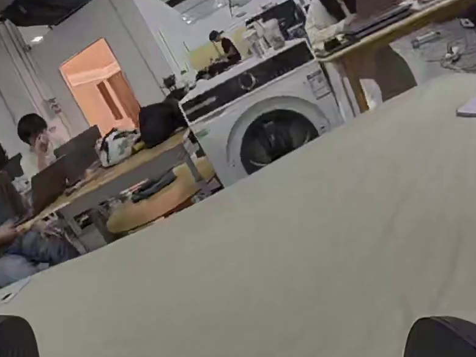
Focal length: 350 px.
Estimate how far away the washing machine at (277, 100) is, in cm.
142.9
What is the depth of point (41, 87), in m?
5.98
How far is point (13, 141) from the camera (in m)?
5.61
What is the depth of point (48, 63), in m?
6.00
